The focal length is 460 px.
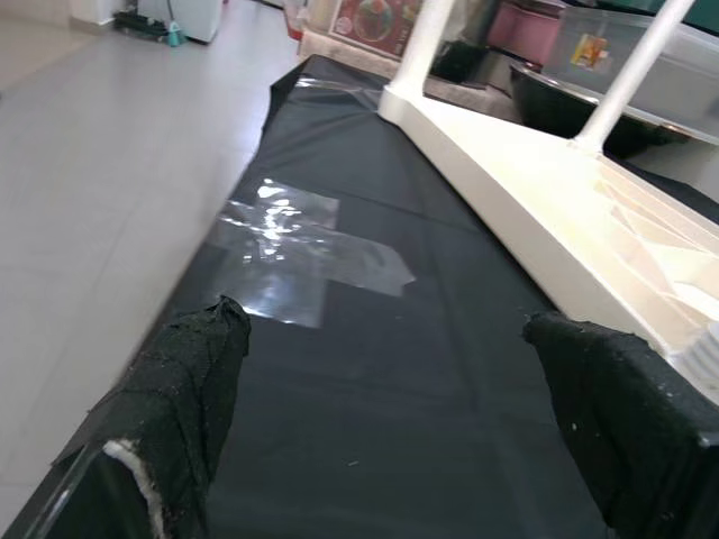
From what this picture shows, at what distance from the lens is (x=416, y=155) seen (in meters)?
0.491

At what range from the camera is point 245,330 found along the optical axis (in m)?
0.099

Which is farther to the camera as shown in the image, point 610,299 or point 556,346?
point 610,299

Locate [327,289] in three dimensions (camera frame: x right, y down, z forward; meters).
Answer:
(-0.020, 0.010, 0.249)

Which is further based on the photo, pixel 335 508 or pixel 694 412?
pixel 335 508

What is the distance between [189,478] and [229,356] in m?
0.023

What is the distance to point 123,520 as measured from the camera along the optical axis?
58 mm

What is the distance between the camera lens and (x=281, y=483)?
0.153 metres

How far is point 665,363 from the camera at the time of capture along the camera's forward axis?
7.4 cm

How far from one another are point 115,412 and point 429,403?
0.541ft

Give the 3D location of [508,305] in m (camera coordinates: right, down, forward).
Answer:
(0.095, 0.023, 0.301)

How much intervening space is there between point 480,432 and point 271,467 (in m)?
0.096

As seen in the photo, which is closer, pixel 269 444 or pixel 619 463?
pixel 619 463

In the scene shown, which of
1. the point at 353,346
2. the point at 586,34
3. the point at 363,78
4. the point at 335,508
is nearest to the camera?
the point at 335,508

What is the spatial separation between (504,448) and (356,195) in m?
0.219

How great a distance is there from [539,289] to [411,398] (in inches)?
6.86

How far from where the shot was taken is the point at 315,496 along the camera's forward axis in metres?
0.154

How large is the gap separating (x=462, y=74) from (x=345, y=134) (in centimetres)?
77.5

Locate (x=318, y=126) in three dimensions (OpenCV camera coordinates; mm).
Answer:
(-47, -146, 462)

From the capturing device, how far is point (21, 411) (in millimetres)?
826

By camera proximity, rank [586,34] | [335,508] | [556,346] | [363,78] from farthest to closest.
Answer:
[586,34], [363,78], [335,508], [556,346]

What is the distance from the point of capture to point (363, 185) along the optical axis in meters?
0.378

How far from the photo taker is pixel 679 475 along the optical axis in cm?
6.2
